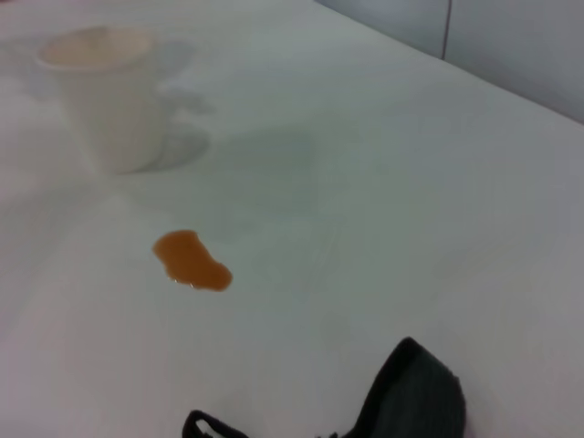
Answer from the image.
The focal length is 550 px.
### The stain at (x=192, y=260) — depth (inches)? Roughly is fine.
That's 12 inches.

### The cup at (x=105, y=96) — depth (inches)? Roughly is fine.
That's 14 inches.

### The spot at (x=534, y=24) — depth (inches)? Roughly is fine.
That's 17 inches.

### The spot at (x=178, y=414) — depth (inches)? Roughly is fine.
That's 9 inches.

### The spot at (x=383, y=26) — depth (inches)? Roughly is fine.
That's 23 inches.

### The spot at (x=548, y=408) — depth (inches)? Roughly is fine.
That's 9 inches.

